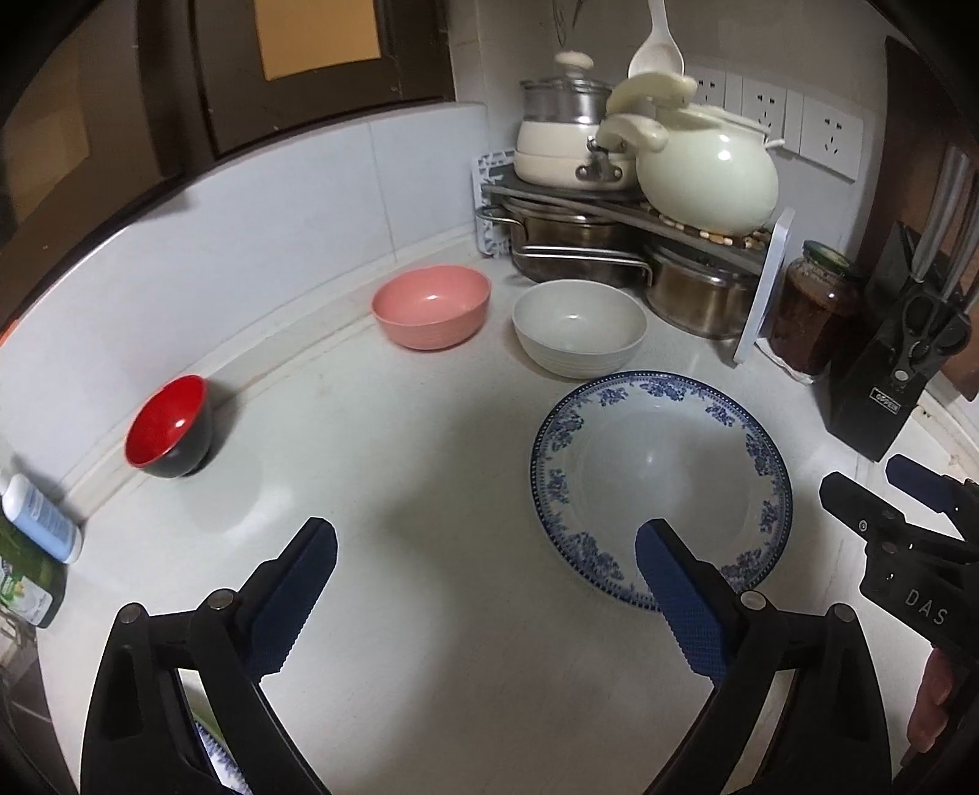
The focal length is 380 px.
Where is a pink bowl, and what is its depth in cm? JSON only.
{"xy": [433, 307], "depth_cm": 42.4}
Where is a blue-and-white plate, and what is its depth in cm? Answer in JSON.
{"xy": [634, 448], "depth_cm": 28.9}
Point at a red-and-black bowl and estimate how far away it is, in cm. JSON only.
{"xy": [185, 406], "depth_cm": 31.8}
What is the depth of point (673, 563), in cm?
7.9
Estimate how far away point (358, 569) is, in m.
0.238
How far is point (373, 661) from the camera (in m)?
0.193
